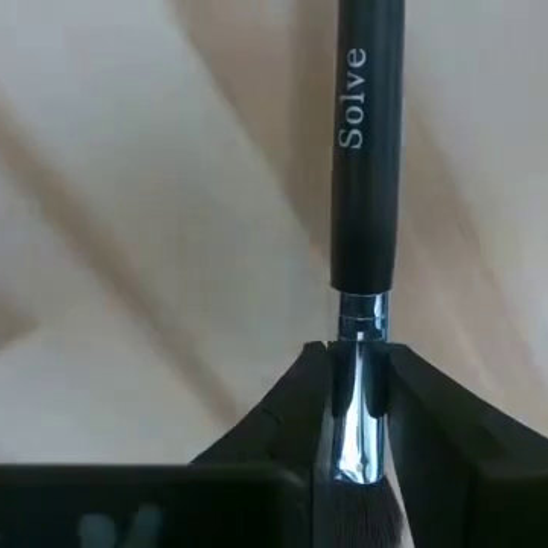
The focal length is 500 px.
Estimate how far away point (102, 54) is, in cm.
9.1
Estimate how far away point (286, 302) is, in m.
0.116
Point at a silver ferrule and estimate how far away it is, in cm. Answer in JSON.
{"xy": [364, 318], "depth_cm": 10.0}
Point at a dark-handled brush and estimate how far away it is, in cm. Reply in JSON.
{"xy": [367, 519], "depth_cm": 10.1}
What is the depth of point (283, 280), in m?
0.114
